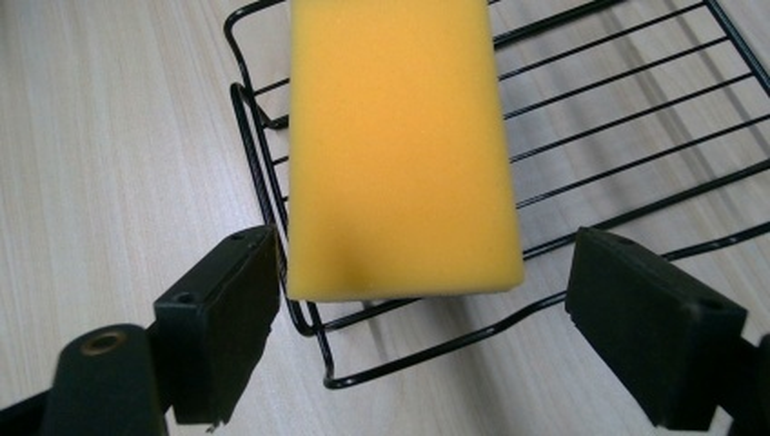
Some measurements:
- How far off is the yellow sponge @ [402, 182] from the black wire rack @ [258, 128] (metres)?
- roughly 0.081 m
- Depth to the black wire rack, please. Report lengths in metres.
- roughly 0.167 m
